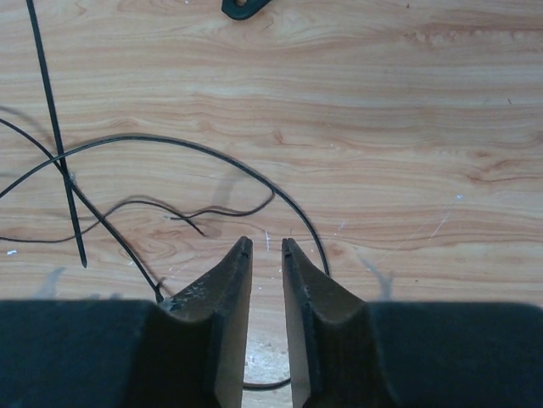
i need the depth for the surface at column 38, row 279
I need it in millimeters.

266 mm

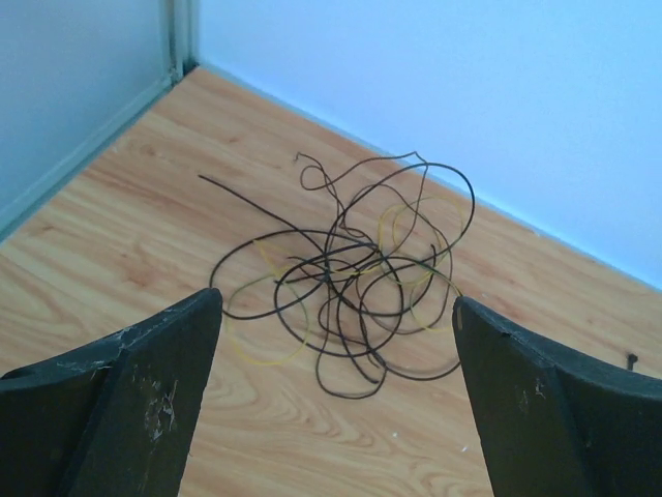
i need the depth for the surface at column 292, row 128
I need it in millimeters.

492 mm

